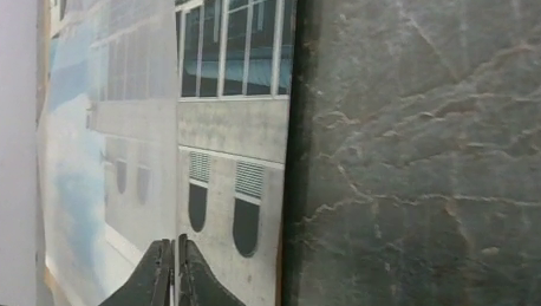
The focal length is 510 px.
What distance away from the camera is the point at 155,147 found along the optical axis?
23.1cm

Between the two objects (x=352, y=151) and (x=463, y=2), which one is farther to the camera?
(x=352, y=151)

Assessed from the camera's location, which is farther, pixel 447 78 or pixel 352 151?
pixel 352 151

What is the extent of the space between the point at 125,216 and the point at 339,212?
160mm

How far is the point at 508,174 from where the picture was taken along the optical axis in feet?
0.331

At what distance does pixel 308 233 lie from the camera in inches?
5.77

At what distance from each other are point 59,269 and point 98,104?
0.614 feet

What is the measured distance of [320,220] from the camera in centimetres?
14.3

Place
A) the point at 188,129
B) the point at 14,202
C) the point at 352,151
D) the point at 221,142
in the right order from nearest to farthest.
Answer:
the point at 352,151, the point at 221,142, the point at 188,129, the point at 14,202

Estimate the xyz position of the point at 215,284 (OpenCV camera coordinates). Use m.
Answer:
(-0.011, 0.027, 0.103)

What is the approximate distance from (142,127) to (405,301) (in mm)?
164

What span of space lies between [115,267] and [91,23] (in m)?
0.161

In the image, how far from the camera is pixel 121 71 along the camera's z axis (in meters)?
0.275

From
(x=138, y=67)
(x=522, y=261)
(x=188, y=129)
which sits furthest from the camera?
(x=138, y=67)

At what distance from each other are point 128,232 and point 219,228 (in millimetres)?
102

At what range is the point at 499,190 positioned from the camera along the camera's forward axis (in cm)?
10.3

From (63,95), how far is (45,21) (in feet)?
0.374

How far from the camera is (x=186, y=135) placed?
20.4 cm

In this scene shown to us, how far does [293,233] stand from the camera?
6.01 inches

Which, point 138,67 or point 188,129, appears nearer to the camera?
point 188,129

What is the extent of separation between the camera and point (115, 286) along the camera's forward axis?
0.919 feet

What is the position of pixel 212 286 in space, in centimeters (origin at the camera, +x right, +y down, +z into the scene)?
(-1.2, 2.7, 10.1)

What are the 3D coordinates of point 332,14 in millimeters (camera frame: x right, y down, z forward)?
(15, -36, 142)
